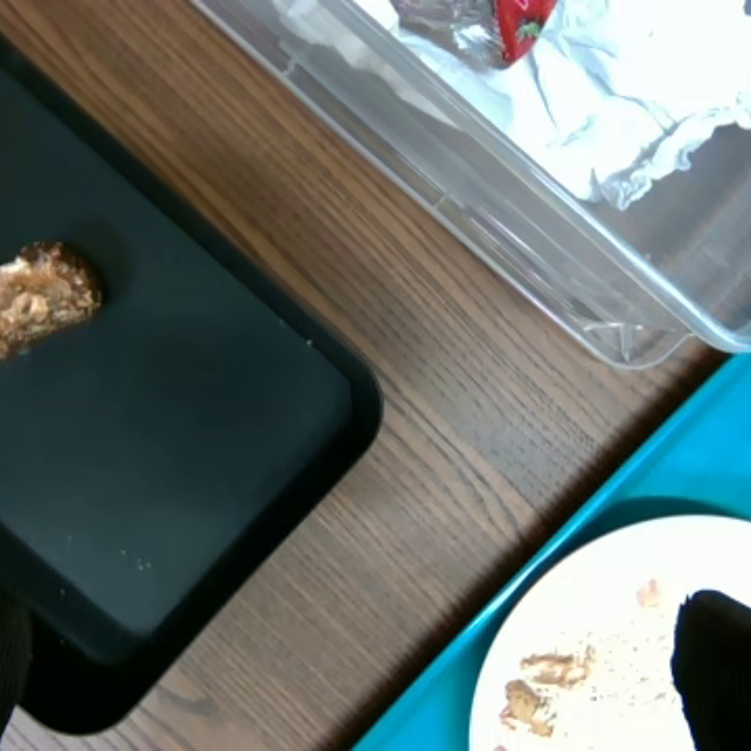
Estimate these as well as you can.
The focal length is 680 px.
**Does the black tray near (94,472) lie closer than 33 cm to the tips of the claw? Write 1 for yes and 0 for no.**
1

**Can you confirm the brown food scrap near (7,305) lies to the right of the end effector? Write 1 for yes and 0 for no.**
0

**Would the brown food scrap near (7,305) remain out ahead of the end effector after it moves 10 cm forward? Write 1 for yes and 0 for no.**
1

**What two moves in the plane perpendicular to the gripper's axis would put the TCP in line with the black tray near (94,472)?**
left: 11.4 cm, then down: 9.6 cm

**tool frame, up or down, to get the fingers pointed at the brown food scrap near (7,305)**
down

